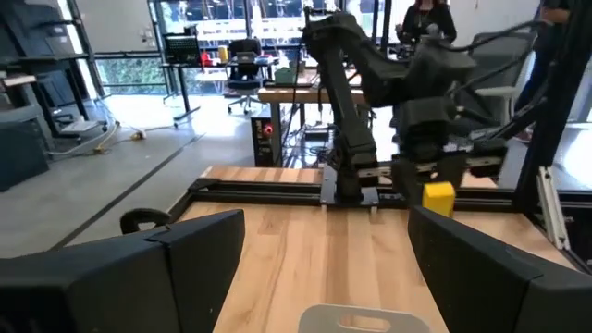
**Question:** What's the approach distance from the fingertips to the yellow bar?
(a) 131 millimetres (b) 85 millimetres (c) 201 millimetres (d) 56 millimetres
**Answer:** c

